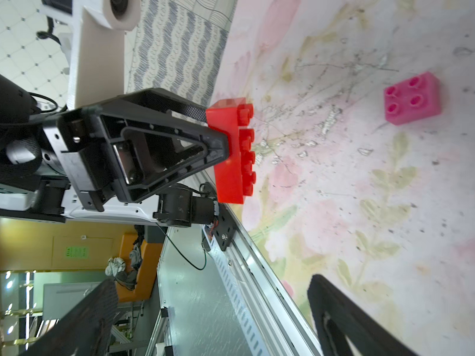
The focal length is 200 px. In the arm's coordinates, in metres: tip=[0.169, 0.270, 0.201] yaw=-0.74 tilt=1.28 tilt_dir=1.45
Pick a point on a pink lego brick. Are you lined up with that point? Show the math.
Pink lego brick: pixel (411, 98)
Spot straight below the gripper: (407, 282)
Gap right in the image: about 0.060 m
Gap up in the image: about 0.135 m
Image right, in the arm's axes = (cos(yaw), sin(yaw)) = (cos(-0.74), sin(-0.74)) = (0.738, -0.674)
Image up, in the arm's axes = (-sin(yaw), cos(yaw)) = (0.674, 0.738)
Move = gap right * image right + gap up * image up = 0.060 * (0.738, -0.674) + 0.135 * (0.674, 0.738) = (0.135, 0.059) m
Target = tip + move = (0.169, 0.270) + (0.135, 0.059) = (0.304, 0.329) m
Distance to move = sqrt(0.135^2 + 0.059^2) = 0.147 m
Lined up (within 0.02 m)? 0.147 >= 0.02, so no
